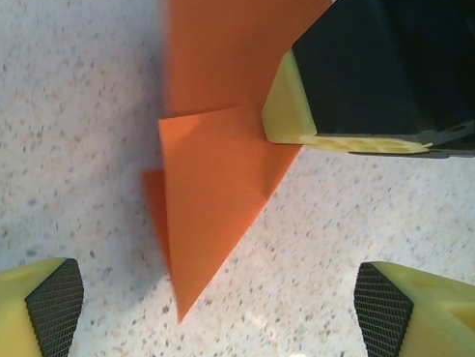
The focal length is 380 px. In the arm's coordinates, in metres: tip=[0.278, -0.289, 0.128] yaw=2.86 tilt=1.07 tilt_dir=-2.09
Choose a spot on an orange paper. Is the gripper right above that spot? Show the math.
Orange paper: at (223, 191)
Going straight down, the gripper lands at: (128, 324)
Offset right in the picture ≈ 0.027 m
Offset up in the picture ≈ 0.053 m
Picture right, in the arm's axes = (cos(yaw), sin(yaw)) = (cos(2.86), sin(2.86)) = (-0.961, 0.278)
Picture up, in the arm's axes = (-sin(yaw), cos(yaw)) = (-0.278, -0.961)
Move = offset right × picture right + offset up × picture up = 0.027 × (-0.961, 0.278) + 0.053 × (-0.278, -0.961) = (-0.041, -0.043) m
Goal = tip + move = (0.278, -0.289) + (-0.041, -0.043) = (0.237, -0.332) m
Distance to move = √((-0.041)² + (-0.043)²) = 0.059 m
Lined up (within 0.02 m)? 0.059 ≥ 0.02, so no
